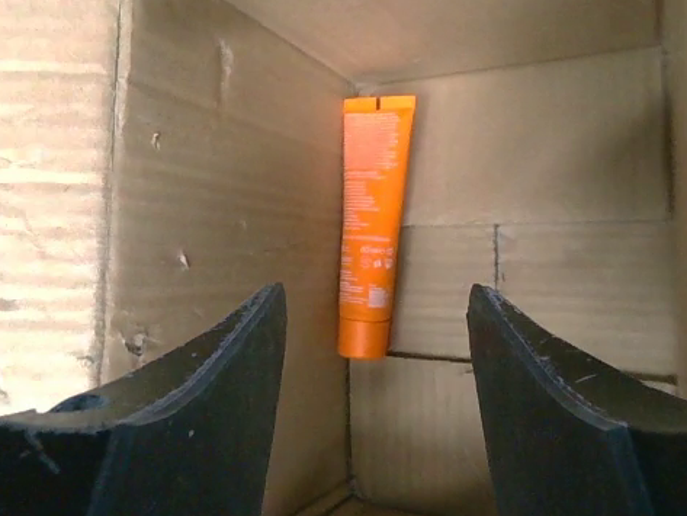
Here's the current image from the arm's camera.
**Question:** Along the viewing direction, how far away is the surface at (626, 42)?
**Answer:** I'd say 10.7 in.

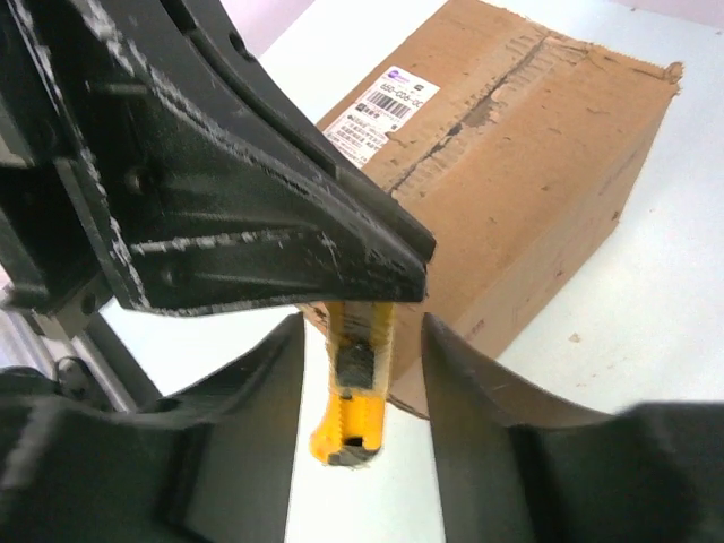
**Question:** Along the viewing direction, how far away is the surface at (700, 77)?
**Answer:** I'd say 18.2 in.

